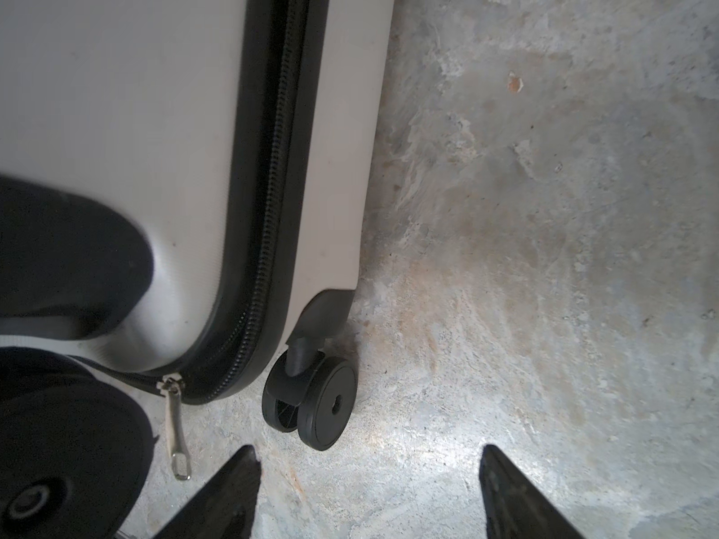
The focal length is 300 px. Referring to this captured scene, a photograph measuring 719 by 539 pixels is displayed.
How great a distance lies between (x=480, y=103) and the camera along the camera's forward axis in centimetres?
19.4

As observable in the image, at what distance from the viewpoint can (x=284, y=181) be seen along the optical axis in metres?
0.118

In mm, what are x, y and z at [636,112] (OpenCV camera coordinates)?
(140, -74, 159)

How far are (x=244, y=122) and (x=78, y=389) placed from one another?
90mm

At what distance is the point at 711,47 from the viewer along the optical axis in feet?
0.484

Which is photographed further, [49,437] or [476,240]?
[476,240]

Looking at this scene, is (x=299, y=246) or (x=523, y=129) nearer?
(x=299, y=246)

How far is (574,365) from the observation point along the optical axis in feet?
0.537

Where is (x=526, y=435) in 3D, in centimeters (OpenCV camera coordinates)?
(9.9, 9.2, 17.2)

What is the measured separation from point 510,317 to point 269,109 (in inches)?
6.39

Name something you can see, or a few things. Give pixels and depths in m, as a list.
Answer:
- wheel (315,400): 0.178 m

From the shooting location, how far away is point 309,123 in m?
0.125

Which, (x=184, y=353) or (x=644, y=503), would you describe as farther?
(x=644, y=503)

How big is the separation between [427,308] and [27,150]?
18.7 centimetres

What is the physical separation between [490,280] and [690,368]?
0.098 meters

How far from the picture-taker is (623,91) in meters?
0.162

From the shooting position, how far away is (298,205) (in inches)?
5.00

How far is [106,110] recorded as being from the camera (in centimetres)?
8.2
